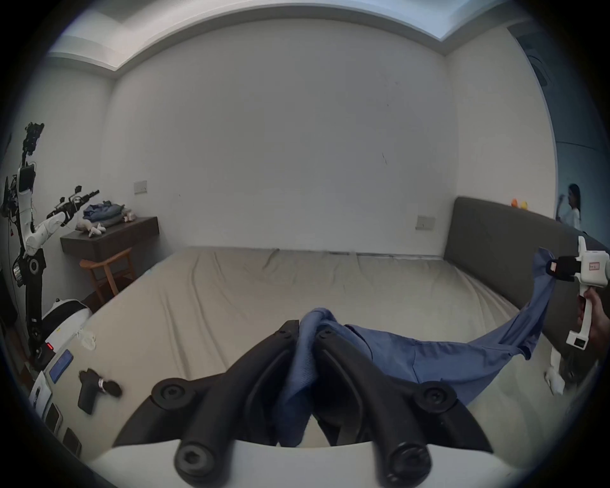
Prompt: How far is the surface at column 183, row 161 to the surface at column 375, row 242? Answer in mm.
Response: 1422 mm

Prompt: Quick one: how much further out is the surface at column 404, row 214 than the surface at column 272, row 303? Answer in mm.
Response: 448 mm

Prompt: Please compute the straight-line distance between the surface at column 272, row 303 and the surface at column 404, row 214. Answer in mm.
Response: 1008 mm

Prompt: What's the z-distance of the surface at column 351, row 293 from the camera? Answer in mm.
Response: 728 mm

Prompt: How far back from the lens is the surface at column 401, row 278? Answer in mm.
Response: 852 mm

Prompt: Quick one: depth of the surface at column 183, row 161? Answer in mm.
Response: 959 mm

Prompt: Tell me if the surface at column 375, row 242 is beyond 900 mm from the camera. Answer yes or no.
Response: Yes

